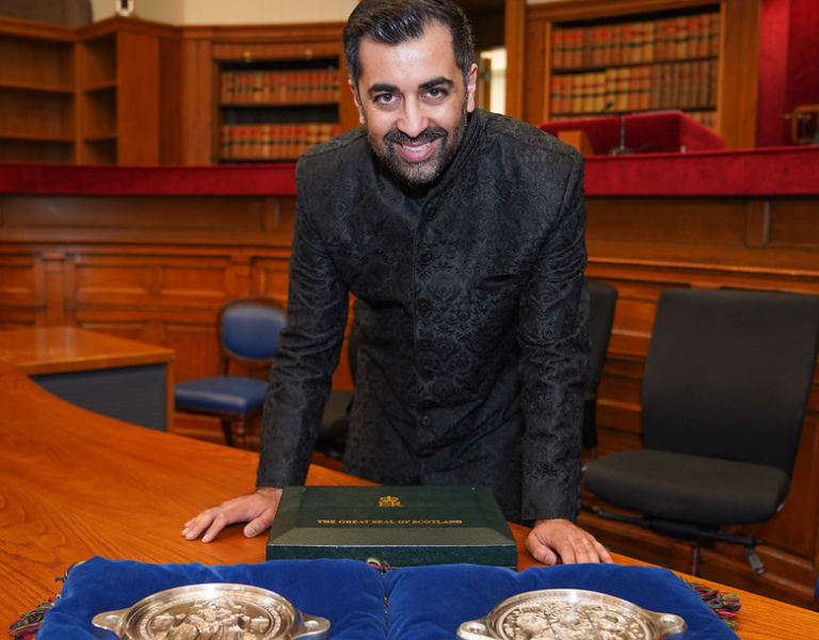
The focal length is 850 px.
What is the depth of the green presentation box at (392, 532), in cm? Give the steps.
Opposite edges: (270, 529), (512, 532)
True size parallel to the image plane ≈ 26.7 cm
Size in pixels = √((512 - 270)² + (532 - 529)²) = 242 px
Distance = focal length × true size / size in pixels = 850 × 26.7 / 242 = 93.8 cm
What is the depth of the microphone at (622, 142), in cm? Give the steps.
Opposite edges: (624, 115), (612, 155)
True size parallel to the image plane ≈ 16.7 cm
Size in pixels = √((624 - 612)² + (155 - 115)²) = 42 px
Distance = focal length × true size / size in pixels = 850 × 16.7 / 42 = 338.0 cm
